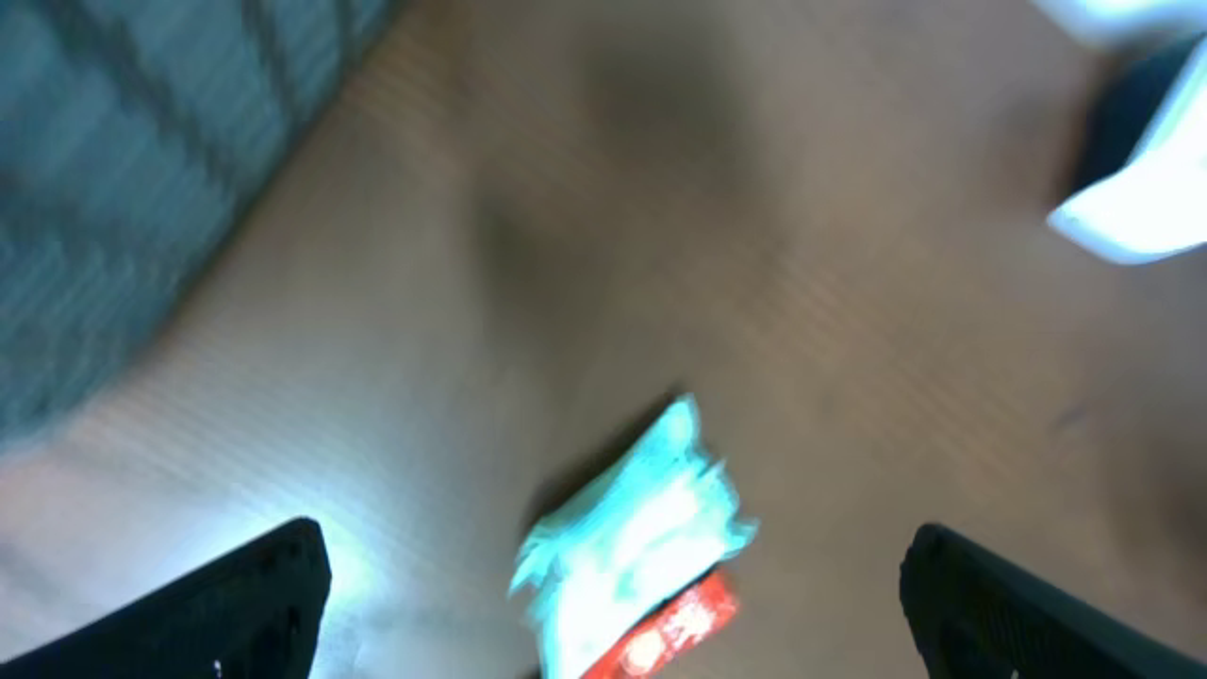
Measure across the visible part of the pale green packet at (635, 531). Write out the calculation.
True size ~ 12.6 cm
Edges: (528, 616), (721, 465)
Size in pixels = sqrt((721 - 528)**2 + (616 - 465)**2) = 245 px
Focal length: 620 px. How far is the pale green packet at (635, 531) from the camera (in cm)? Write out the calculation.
Depth = focal length * true size / size in pixels = 620 * 12.6 / 245 = 31.9 cm
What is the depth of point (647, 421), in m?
0.330
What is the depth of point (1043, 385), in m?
0.402
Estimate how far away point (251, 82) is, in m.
0.191
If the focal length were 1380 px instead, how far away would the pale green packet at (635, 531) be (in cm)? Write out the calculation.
Depth = focal length * true size / size in pixels = 1380 * 12.6 / 245 = 71.0 cm
